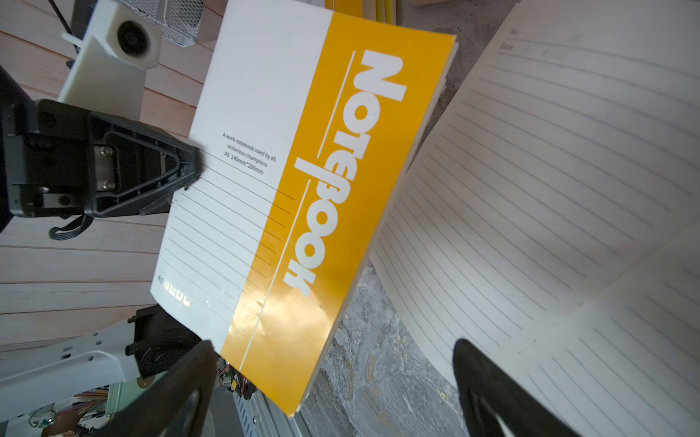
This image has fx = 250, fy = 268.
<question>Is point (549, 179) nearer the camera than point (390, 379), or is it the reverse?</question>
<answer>Point (549, 179), by the look of it.</answer>
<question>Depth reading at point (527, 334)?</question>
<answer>Roughly 14.2 cm.</answer>
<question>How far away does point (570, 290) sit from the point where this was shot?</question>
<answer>About 13.1 cm from the camera.</answer>
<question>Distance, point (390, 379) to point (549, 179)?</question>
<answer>Somewhere around 18.0 cm.</answer>
